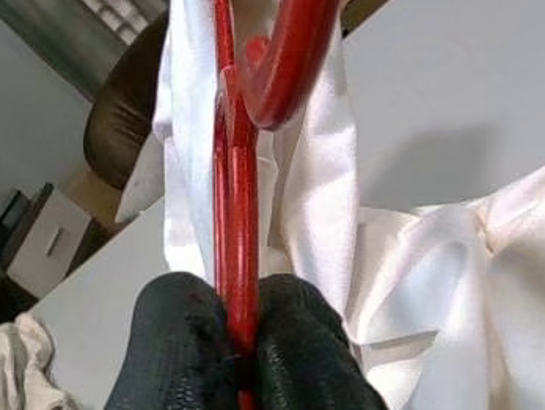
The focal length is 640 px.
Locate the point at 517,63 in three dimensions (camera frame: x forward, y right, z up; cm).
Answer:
(41.9, 14.8, 8.6)

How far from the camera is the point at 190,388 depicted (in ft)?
0.214

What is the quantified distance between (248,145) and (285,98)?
0.087 feet

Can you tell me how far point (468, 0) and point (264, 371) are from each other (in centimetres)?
51.2

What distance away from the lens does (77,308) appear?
0.786 meters

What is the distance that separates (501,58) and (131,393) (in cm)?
41.9

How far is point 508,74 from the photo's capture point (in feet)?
1.373

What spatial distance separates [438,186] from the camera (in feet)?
1.284

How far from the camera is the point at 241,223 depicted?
92mm

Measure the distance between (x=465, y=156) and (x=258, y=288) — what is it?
1.069 ft

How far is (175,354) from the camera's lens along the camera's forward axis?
70 millimetres

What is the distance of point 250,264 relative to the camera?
90 mm

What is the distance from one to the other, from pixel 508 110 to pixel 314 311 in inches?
13.50

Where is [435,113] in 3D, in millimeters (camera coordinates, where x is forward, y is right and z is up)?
(451, 108, 60)

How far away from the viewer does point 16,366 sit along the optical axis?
729 mm

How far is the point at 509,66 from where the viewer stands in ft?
1.392

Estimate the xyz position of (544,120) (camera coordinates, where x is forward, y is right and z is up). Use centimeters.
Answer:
(36.3, 14.2, 4.4)
